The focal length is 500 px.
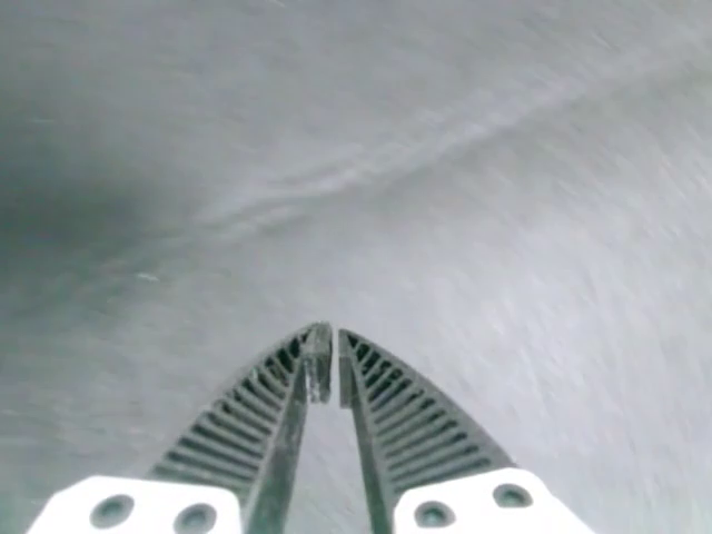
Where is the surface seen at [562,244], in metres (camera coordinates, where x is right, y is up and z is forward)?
(0.099, 0.007, 0.235)

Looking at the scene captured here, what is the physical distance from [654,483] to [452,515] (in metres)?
0.247

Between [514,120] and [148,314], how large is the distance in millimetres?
175

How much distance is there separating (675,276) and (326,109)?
188 millimetres

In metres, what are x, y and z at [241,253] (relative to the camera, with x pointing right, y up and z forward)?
(-0.044, 0.003, 0.206)

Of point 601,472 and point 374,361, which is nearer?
point 374,361

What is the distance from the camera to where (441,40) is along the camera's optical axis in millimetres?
212

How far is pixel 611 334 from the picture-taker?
24.7 cm

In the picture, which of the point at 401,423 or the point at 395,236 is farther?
the point at 395,236

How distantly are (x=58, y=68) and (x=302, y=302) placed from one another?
12.6 cm

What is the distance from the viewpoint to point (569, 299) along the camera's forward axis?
240 mm

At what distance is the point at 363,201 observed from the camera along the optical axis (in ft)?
0.701

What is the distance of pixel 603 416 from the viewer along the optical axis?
25.1cm

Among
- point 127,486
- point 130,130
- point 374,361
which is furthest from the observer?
point 130,130

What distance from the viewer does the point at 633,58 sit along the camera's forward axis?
0.755 feet

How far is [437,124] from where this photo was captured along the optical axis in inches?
8.51

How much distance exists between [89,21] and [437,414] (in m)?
0.183

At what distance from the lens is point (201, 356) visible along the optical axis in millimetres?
207

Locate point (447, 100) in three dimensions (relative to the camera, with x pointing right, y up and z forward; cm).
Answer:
(4.2, 6.8, 21.6)

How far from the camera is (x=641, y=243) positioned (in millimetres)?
243

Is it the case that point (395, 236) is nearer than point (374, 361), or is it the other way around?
point (374, 361)

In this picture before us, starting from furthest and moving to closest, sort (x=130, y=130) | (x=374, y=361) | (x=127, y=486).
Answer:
1. (x=130, y=130)
2. (x=374, y=361)
3. (x=127, y=486)

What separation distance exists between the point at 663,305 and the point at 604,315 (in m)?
0.033
